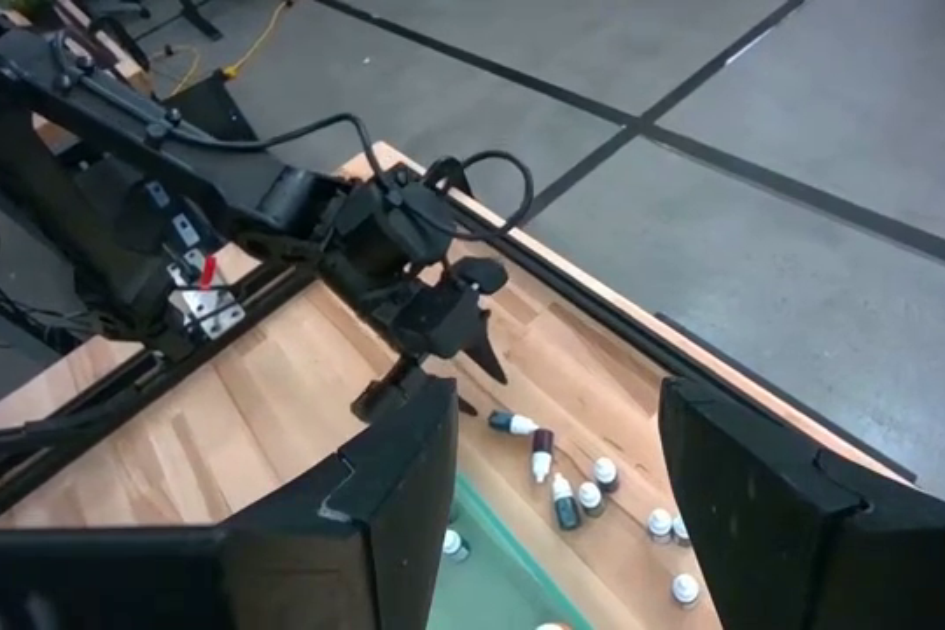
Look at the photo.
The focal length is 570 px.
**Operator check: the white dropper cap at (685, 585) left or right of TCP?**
right

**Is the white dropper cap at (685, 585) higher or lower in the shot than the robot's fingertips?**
lower

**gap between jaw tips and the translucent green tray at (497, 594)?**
17 in

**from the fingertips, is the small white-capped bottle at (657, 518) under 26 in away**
yes

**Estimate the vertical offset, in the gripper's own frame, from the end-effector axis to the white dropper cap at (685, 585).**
down: 11 in

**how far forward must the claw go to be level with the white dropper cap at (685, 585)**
9 in

